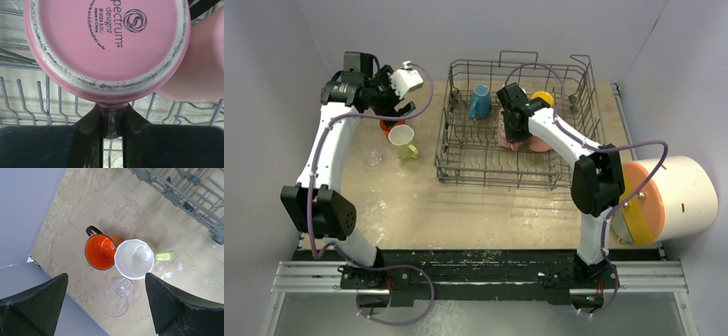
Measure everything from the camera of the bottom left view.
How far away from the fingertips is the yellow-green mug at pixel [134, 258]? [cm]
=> Right now, the yellow-green mug at pixel [134, 258] is 17.9cm from the gripper tips.
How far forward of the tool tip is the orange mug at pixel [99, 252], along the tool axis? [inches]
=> To be level with the orange mug at pixel [99, 252], the gripper must still advance 7.0in.
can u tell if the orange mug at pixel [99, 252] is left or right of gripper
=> To grasp the orange mug at pixel [99, 252], the jaws have to slide left.
